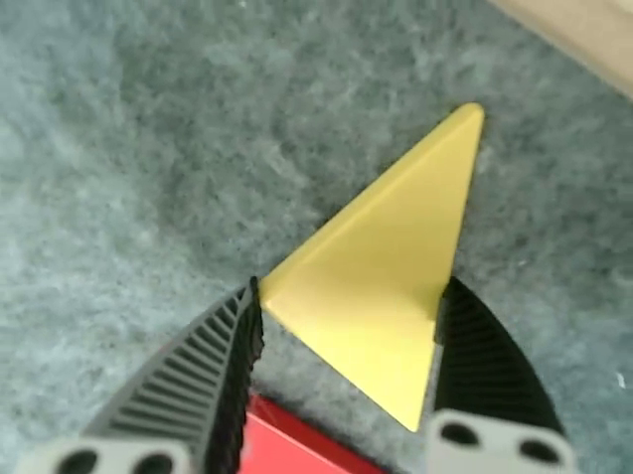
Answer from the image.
please estimate depth for the yellow triangle at (x=382, y=286)
Use cm.
11.9 cm.
What depth would a depth sensor at the camera report for the spot at pixel (x=96, y=274) in cm?
12.6 cm.
How far are the spot at pixel (x=96, y=274) and the spot at pixel (x=92, y=81) from each other in cm?
5.2 cm.
does the spot at pixel (x=392, y=408) sit further than 10 cm away from the lens
True or false?
True.
Checking: how far is the spot at pixel (x=563, y=79) from my camera right now in cm?
10.4 cm.
Less than 5 cm from the camera: is that where the spot at pixel (x=179, y=238) is? True or false?
False.
